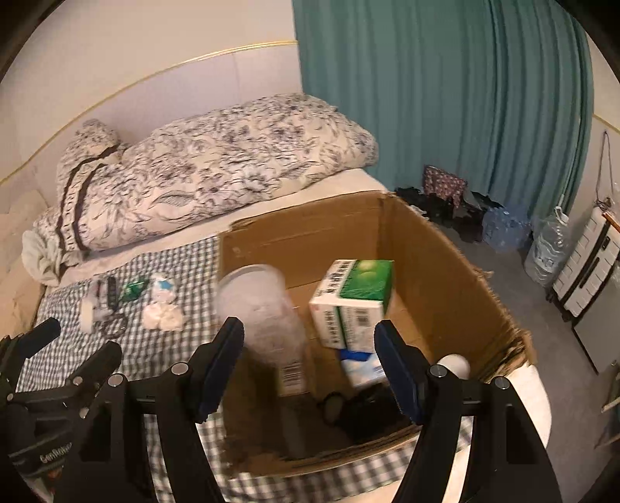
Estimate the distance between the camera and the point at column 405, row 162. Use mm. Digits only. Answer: 1556
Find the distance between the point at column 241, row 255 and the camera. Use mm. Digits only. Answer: 319
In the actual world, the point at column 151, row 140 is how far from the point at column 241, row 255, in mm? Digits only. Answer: 681
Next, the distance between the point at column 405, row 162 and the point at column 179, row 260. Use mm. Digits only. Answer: 1624
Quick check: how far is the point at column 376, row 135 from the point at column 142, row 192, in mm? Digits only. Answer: 1360
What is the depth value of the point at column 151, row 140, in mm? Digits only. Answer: 619
